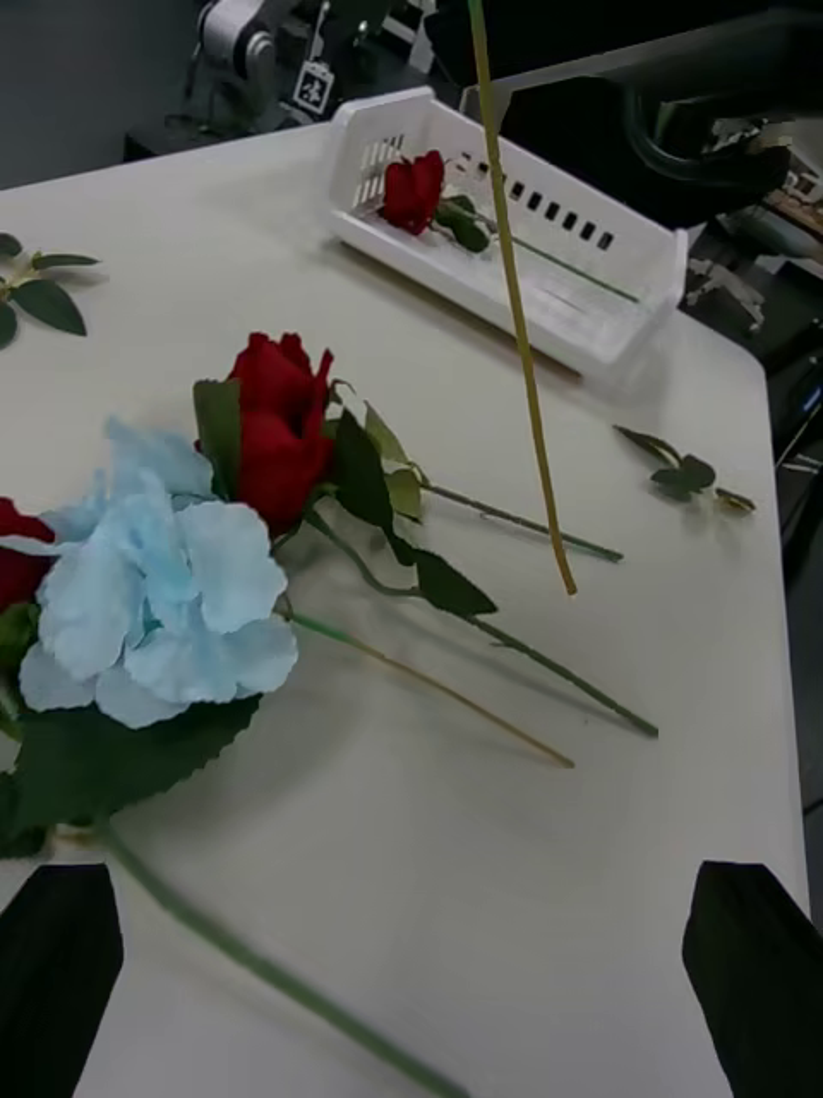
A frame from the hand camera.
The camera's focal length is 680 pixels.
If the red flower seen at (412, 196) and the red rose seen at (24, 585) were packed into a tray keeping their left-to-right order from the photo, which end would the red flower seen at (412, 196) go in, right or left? right
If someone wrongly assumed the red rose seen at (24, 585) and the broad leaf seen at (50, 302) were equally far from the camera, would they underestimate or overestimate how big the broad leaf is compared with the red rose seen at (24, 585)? underestimate
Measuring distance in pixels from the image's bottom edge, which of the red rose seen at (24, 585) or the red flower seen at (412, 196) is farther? the red flower
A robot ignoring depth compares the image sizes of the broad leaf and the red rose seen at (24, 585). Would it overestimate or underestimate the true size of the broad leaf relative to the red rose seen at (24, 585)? underestimate
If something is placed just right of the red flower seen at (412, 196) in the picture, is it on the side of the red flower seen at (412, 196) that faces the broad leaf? no
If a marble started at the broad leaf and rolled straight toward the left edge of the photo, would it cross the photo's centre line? no
